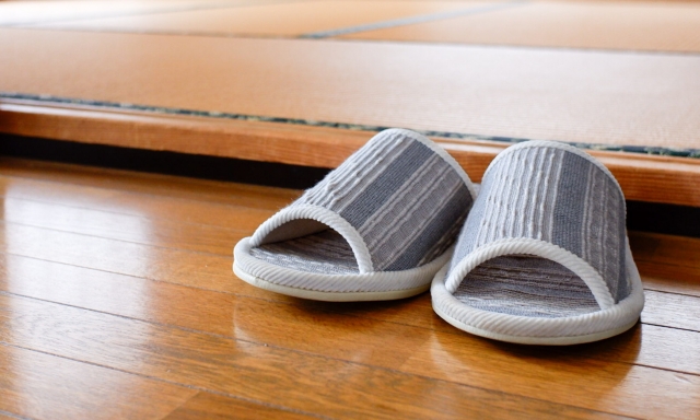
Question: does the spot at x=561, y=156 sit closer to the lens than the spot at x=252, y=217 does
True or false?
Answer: True.

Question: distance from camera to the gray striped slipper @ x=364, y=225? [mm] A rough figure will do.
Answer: 637mm.

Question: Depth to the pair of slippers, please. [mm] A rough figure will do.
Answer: 652mm.

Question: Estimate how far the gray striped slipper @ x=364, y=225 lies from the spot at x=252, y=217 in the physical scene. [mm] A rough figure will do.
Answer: 162mm.

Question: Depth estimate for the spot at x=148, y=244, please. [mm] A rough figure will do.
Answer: 727mm.

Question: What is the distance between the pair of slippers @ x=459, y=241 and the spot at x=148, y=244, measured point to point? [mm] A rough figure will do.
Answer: 191mm.

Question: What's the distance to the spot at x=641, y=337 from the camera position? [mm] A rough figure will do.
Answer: 602mm.

